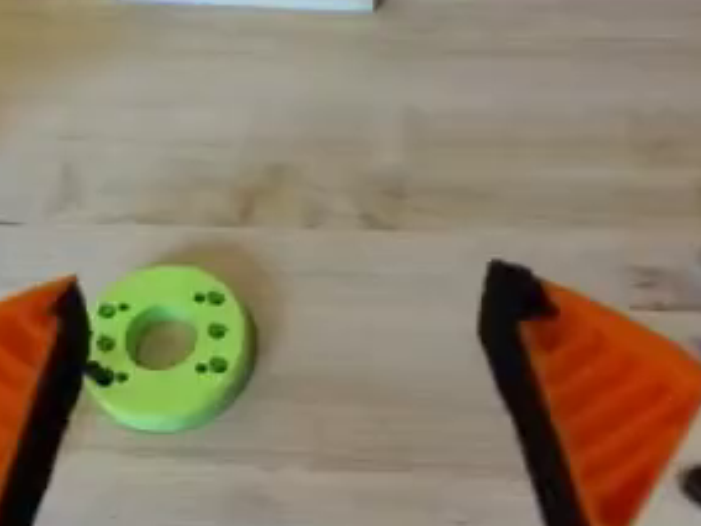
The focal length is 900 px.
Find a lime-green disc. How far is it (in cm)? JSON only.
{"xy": [164, 401], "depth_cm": 44.1}
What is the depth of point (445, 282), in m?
0.481
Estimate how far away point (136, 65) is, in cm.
59.6
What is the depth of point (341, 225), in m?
0.509
